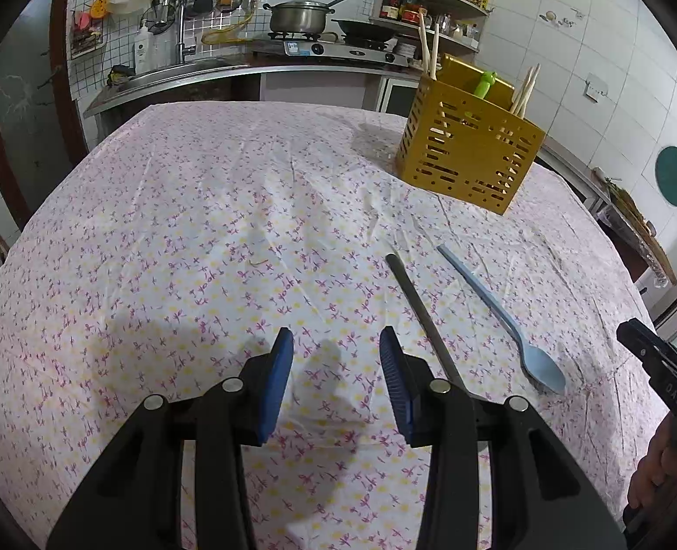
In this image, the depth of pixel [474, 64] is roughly 1245 millimeters.
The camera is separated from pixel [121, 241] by 175 millimeters.
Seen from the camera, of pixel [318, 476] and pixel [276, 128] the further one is pixel [276, 128].
